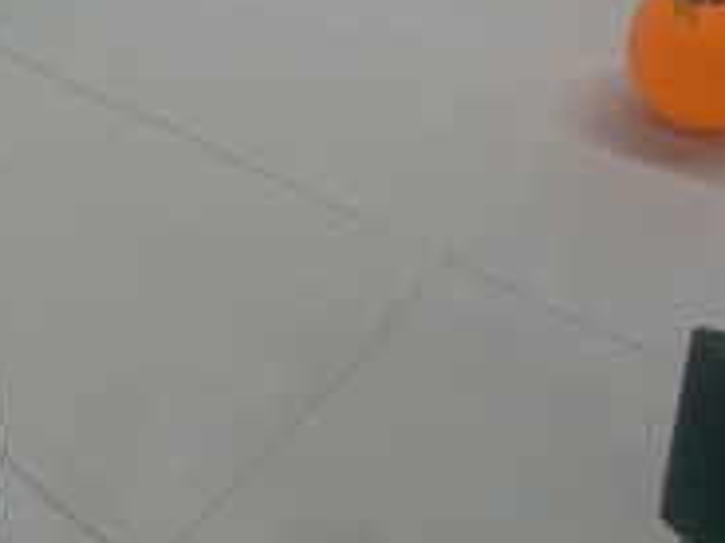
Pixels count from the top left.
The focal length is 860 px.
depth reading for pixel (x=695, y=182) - 8 inches
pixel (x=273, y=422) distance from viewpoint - 6 inches
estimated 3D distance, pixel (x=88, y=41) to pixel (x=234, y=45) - 2 inches
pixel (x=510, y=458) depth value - 6 inches
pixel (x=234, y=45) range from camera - 10 inches
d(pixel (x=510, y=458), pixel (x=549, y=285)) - 2 inches
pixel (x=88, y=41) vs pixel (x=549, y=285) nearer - pixel (x=549, y=285)
